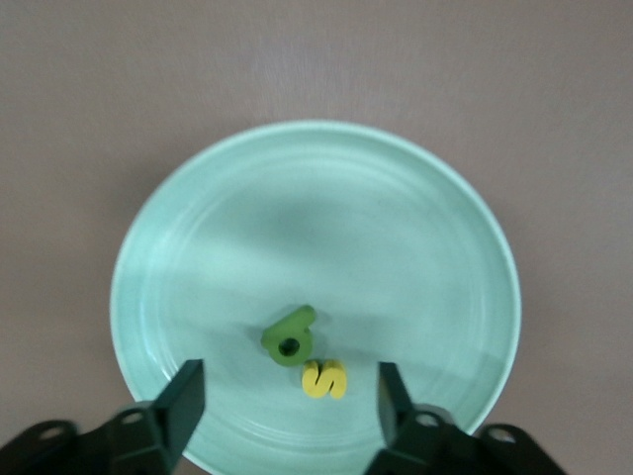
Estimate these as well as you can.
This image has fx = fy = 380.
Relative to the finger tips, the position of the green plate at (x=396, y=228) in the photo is higher.
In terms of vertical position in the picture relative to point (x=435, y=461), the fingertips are further up.
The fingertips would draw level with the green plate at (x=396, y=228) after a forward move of 3.9 cm.
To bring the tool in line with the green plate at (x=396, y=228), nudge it right.
